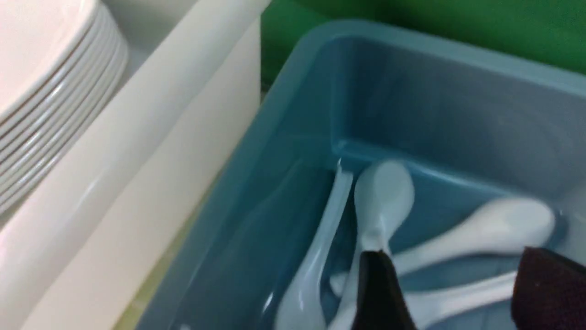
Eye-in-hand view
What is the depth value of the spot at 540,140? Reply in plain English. The spot at 540,140 sits about 241 mm away.
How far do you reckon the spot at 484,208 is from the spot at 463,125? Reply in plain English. It comes to 54 mm.
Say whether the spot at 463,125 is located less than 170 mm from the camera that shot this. Nope
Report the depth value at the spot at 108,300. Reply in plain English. I'd estimate 237 mm.
